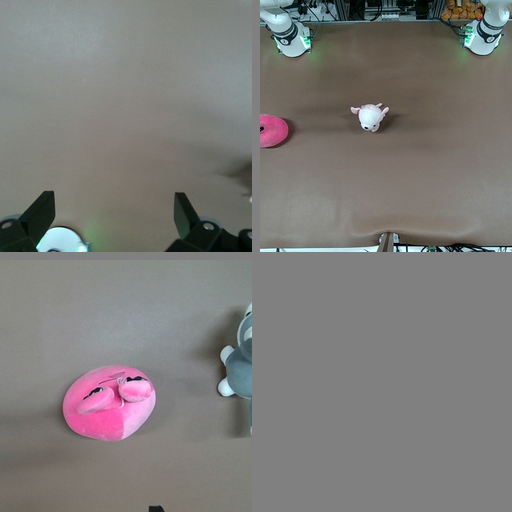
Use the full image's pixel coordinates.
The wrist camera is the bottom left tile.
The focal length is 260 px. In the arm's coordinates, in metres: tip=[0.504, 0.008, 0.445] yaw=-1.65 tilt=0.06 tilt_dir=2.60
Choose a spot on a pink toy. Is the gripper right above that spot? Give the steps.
Pink toy: at (111, 402)
Where the gripper would land: (87, 419)
Gap right in the image ≈ 0.041 m
Gap up in the image ≈ 0.036 m
Image right, in the arm's axes = (cos(yaw), sin(yaw)) = (cos(-1.65), sin(-1.65)) = (-0.079, -0.997)
Image up, in the arm's axes = (-sin(yaw), cos(yaw)) = (0.997, -0.079)
Move = gap right * image right + gap up * image up = 0.041 * (-0.079, -0.997) + 0.036 * (0.997, -0.079) = (0.033, -0.044) m
Target = tip + move = (0.504, 0.008) + (0.033, -0.044) = (0.537, -0.036) m
Distance to move = sqrt(0.033^2 + (-0.044)^2) = 0.055 m
Lined up (within 0.02 m)? 0.055 >= 0.02, so no
